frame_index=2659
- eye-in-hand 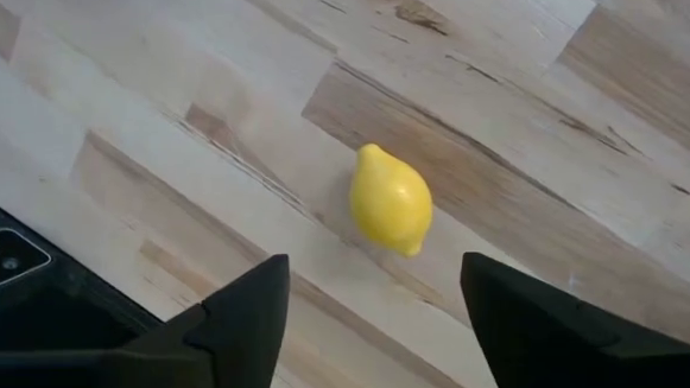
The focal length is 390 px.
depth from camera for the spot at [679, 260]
0.215 m or so.
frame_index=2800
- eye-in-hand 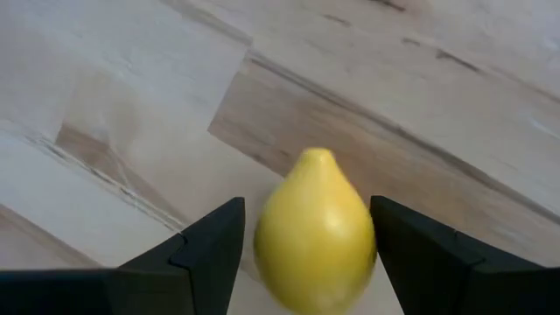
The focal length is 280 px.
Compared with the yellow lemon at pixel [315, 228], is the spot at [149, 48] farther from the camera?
Yes
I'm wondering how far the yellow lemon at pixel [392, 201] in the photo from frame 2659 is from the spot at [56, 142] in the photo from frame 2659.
0.238 m
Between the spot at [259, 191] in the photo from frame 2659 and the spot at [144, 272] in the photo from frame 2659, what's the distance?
Estimated: 0.110 m.
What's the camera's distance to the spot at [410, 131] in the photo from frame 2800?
Depth: 0.117 m.
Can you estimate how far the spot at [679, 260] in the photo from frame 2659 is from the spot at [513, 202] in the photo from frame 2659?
Around 0.098 m.
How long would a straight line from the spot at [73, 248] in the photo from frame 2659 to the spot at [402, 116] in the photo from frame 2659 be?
About 0.256 m.
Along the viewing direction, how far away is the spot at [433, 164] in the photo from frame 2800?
The depth is 0.118 m.
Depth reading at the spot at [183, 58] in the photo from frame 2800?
0.123 m or so.
